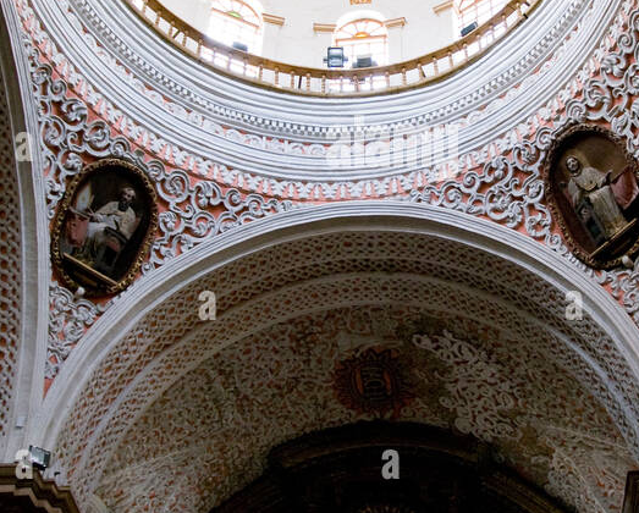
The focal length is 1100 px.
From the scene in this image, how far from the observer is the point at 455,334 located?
1337 cm

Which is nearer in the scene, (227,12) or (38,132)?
(38,132)

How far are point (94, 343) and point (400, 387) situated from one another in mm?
4537

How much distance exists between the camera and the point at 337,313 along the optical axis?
44.3ft

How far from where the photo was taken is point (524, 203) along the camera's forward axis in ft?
40.0

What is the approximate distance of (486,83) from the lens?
1341 centimetres

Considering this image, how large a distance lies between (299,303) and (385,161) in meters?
1.98

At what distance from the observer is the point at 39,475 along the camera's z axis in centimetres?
1046

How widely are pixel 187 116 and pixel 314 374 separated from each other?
3706 mm

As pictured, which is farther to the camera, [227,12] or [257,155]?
[227,12]

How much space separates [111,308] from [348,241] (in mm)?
2770

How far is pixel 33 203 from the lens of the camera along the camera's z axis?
11.8 metres

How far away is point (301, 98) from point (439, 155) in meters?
2.19

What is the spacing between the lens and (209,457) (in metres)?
14.6

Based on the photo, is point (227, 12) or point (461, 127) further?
point (227, 12)

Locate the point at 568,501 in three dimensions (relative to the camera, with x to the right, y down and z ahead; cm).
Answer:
(323, 316, 1421)

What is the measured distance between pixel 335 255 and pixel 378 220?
739 mm

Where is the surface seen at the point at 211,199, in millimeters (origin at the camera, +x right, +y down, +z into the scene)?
(-1224, -659, 12741)

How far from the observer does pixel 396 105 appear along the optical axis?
1406 centimetres

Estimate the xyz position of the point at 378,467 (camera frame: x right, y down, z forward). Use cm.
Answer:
(82, 290, 1532)

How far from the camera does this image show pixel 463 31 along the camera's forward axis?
15251mm
